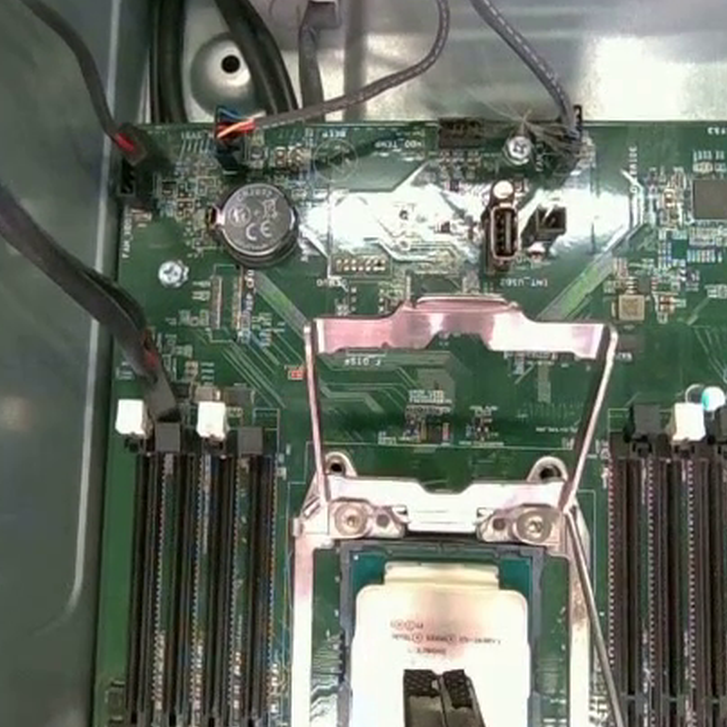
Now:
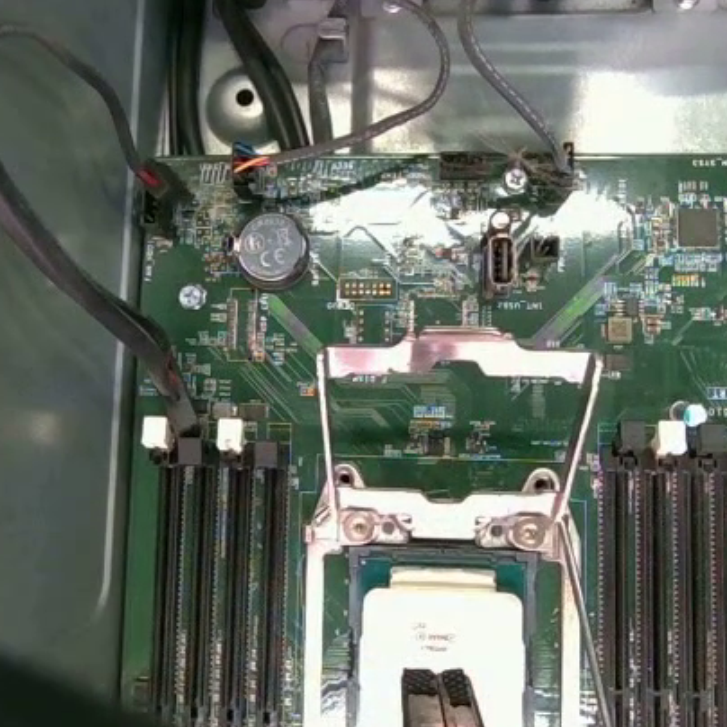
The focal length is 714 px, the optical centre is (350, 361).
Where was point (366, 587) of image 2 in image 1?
[358, 584]
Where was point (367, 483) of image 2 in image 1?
[360, 472]
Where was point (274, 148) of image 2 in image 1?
[260, 114]
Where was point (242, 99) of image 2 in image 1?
[227, 66]
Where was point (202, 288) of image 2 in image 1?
[183, 265]
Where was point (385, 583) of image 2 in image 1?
[380, 580]
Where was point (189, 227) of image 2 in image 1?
[170, 199]
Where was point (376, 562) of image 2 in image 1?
[370, 557]
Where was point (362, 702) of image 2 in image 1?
[354, 709]
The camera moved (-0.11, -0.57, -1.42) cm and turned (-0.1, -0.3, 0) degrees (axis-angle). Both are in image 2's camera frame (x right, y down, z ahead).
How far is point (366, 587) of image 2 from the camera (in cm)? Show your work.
Same point in image 1: (358, 584)
Lens distortion: small
With the camera's turn undone = (358, 584) rotated by (0.1, 0.3, 0) degrees = (362, 583)
Shift in x = 362 - 366 = -4 px, too small to triangulate
Estimated depth: about 19.5 cm
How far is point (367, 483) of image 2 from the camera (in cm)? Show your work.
Same point in image 1: (360, 472)
Lens distortion: small
With the camera's turn undone = (360, 472) rotated by (0.1, 0.3, 0) degrees = (364, 471)
Shift in y = 471 - 483 = -12 px
Pixels from centre = 471 - 361 = 110 px
Depth = (focal length * move down - pixels from centre * move ahead) / shift = (714 * (-0.57) - 110 * (-1.42)) / (-12) = (-406.98 - (-156.2)) / (-12) = -250.78 / (-12) = 20.9 cm
